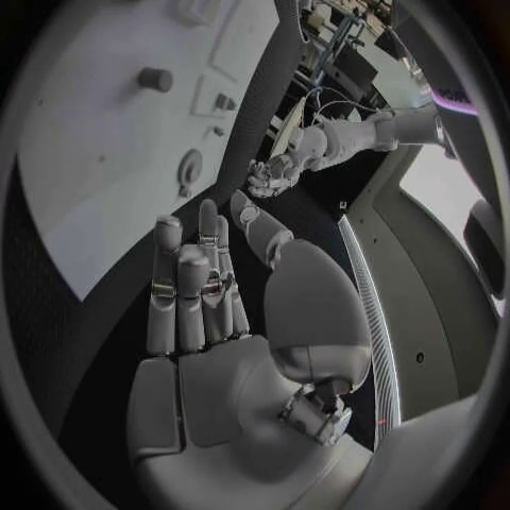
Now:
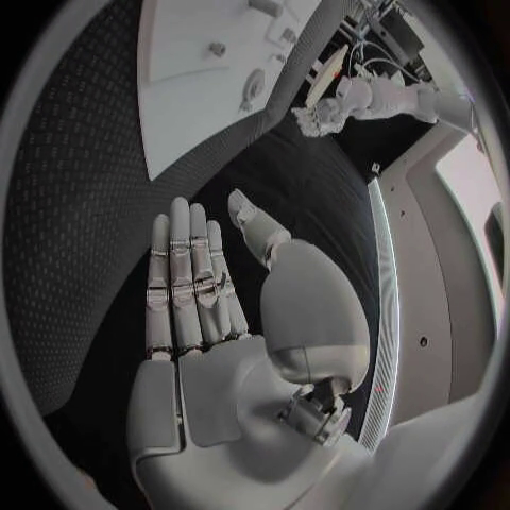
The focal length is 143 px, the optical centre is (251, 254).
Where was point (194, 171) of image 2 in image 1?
[135, 272]
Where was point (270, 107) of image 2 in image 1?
[222, 179]
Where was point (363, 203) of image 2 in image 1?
[335, 242]
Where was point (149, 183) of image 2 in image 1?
[79, 305]
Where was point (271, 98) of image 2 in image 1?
[221, 170]
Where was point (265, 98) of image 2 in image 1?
[211, 173]
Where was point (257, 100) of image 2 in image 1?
[200, 179]
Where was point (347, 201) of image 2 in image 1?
[319, 245]
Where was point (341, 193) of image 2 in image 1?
[312, 240]
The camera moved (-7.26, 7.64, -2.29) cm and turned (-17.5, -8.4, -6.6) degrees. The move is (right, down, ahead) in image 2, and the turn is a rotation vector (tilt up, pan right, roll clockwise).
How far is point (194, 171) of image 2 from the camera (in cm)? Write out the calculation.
Match in image 1: (135, 272)
Lens distortion: too large to triangulate
Estimated depth ≈ 28.3 cm
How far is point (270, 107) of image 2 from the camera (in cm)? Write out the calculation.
Match in image 1: (222, 179)
Lens distortion: too large to triangulate
Estimated depth ≈ 40.3 cm
